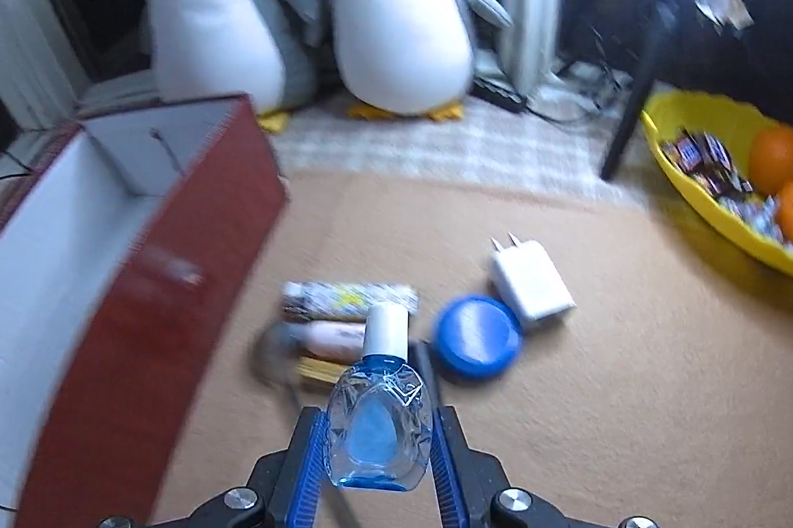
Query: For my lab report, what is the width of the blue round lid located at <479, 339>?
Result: Roughly 4.9 cm.
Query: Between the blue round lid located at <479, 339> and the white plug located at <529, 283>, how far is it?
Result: Roughly 4.5 cm.
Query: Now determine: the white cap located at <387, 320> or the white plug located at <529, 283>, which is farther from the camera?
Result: The white plug.
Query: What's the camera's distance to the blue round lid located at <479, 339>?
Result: Roughly 22.8 cm.
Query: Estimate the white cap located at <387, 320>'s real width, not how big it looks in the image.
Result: Roughly 1.3 cm.
